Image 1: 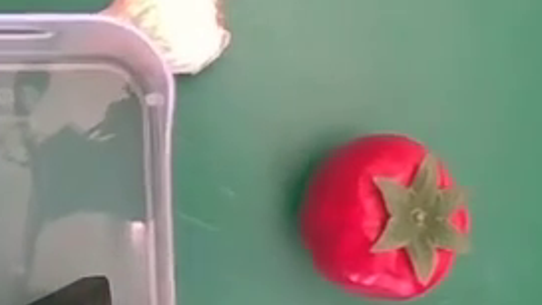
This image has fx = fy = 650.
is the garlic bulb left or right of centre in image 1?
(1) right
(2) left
(2) left
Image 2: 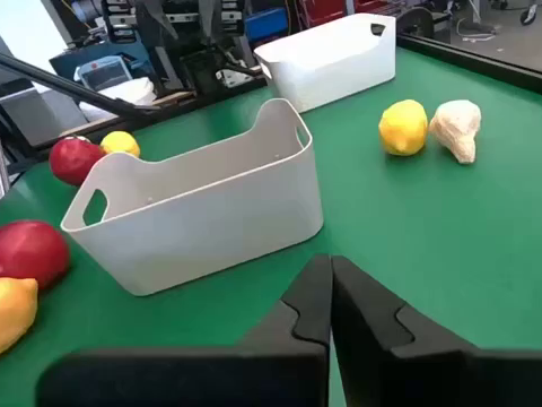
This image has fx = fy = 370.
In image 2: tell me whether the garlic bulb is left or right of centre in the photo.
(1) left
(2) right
(2) right
